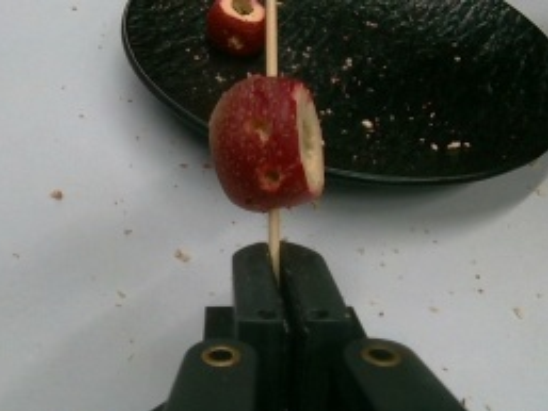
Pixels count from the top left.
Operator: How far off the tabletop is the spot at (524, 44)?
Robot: Measured up from the tabletop, the spot at (524, 44) is at 20 mm.
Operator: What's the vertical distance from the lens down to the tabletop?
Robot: The lens's height over the tabletop is 130 mm.
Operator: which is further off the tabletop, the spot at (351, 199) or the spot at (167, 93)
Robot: The one that's higher is the spot at (167, 93).
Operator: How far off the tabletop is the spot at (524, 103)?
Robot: Measured up from the tabletop, the spot at (524, 103) is at 17 mm.
